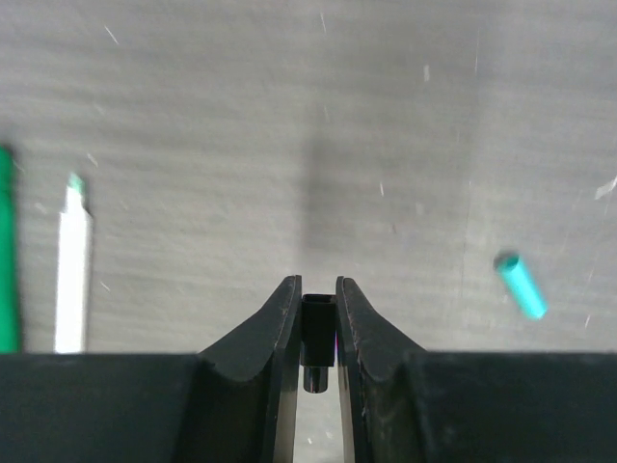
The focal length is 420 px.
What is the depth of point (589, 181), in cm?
19.7
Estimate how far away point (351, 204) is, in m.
0.210
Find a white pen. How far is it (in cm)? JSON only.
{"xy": [76, 219], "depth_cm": 22.1}
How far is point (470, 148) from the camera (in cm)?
19.9
